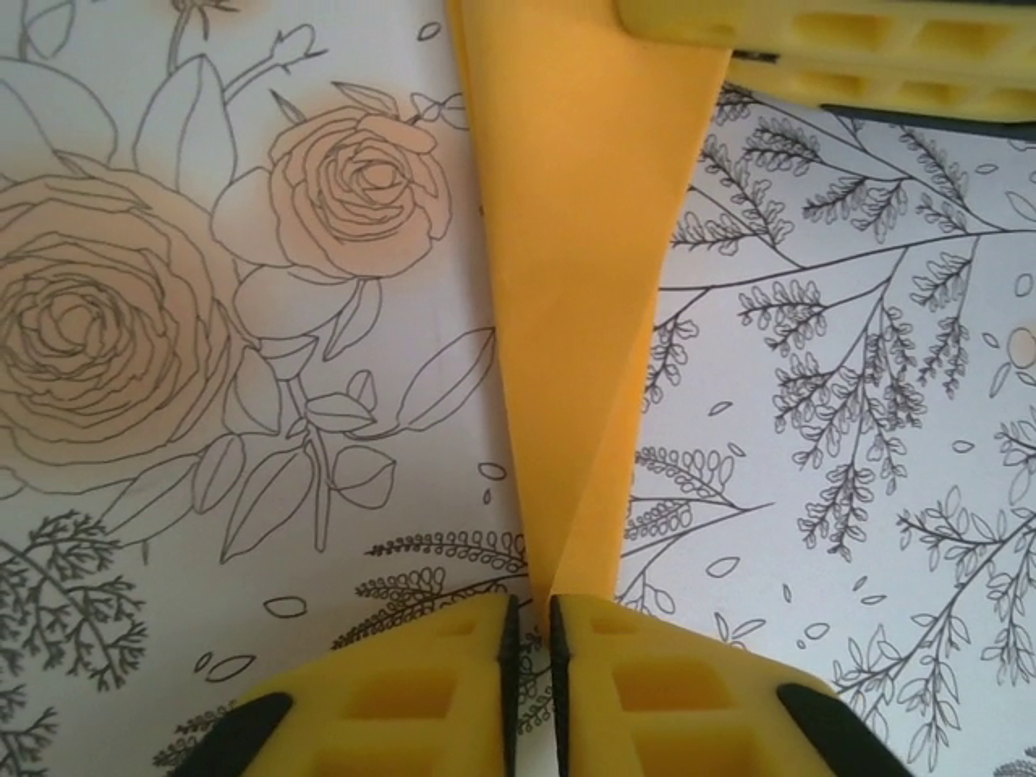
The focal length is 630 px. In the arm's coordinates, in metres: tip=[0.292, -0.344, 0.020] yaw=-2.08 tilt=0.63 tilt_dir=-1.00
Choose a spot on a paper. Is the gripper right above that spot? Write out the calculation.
Paper: pixel (583, 245)
Where the gripper would land: (530, 616)
Error right in the image ≈ 0.007 m
Error up in the image ≈ 0.057 m
Image right, in the arm's axes = (cos(yaw), sin(yaw)) = (cos(-2.08), sin(-2.08)) = (-0.487, -0.873)
Image up, in the arm's axes = (-sin(yaw), cos(yaw)) = (0.873, -0.487)
Move = error right · image right + error up · image up = 0.007 · (-0.487, -0.873) + 0.057 · (0.873, -0.487) = (0.046, -0.034) m
Target = tip + move = (0.292, -0.344) + (0.046, -0.034) = (0.338, -0.378) m
Distance to move = √(0.046² + (-0.034)²) = 0.057 m
Lined up (within 0.02 m)? 0.057 ≥ 0.02, so no
